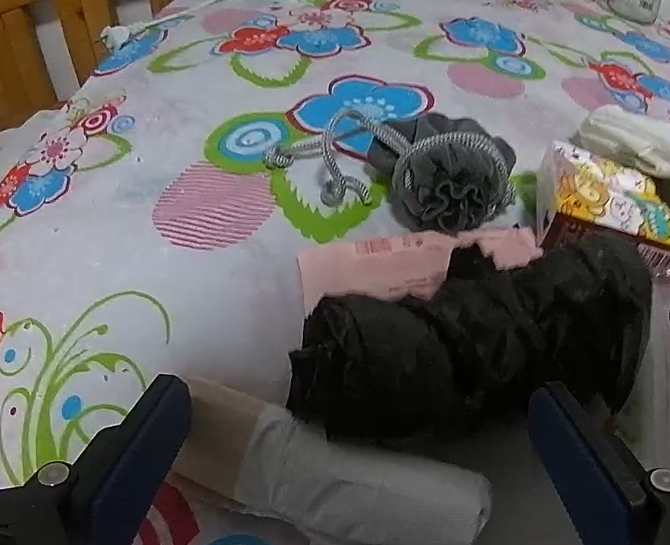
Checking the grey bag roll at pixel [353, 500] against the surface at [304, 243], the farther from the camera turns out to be the surface at [304, 243].
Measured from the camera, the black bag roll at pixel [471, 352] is 0.109 meters away.
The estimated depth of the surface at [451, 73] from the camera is 0.280 meters.
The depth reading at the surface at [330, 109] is 0.246 meters.
